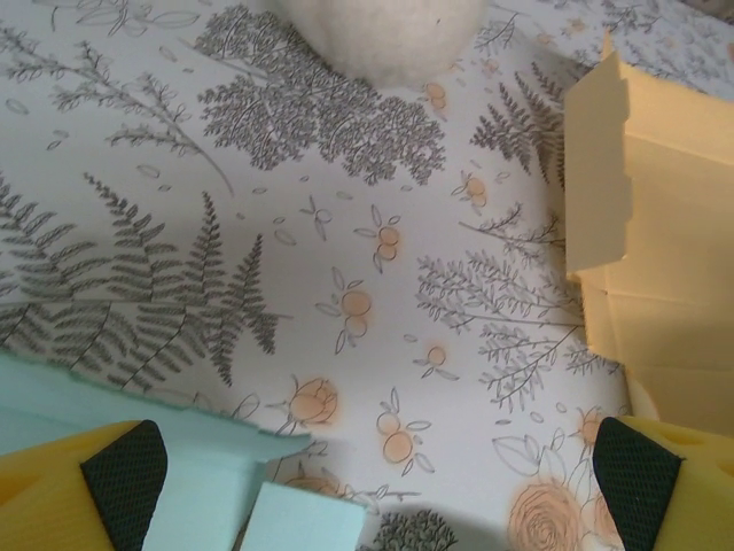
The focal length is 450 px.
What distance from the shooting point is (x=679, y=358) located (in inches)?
9.78

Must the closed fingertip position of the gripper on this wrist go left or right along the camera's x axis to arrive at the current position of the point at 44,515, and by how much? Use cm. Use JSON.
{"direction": "left", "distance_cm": 4.8}

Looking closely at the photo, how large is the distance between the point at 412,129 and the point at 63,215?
162 millimetres

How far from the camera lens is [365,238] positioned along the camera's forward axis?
0.671 ft

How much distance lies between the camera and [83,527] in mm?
70

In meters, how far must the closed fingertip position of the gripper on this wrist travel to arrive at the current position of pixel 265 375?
0.089

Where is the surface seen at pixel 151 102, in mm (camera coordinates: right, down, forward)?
(-93, -74, 188)

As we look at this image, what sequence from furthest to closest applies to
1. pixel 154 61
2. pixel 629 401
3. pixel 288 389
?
pixel 629 401 > pixel 154 61 > pixel 288 389

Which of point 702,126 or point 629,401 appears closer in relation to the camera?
point 629,401

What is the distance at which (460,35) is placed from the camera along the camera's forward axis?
0.198 m

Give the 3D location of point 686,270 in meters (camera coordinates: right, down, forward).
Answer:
(0.191, -0.004, 0.268)

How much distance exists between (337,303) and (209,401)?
0.206 ft

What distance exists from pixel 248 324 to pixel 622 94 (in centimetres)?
19.8

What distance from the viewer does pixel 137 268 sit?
0.167 meters

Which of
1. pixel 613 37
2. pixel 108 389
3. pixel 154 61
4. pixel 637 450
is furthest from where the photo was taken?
pixel 613 37

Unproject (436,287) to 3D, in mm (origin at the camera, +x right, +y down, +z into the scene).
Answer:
(31, 5, 210)

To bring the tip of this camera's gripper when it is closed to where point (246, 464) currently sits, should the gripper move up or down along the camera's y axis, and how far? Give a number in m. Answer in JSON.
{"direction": "down", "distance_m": 0.033}

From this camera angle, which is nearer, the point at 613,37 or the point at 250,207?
the point at 250,207

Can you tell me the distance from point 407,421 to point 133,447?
0.121 metres

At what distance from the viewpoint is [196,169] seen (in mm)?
187

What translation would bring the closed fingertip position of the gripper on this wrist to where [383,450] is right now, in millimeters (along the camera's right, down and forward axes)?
(3, 35, 85)

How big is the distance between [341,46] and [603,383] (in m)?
0.205

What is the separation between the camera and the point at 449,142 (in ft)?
0.786

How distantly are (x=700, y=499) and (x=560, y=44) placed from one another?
1.032 feet

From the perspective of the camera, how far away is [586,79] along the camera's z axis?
0.760 ft

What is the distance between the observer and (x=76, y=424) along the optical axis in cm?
14.6
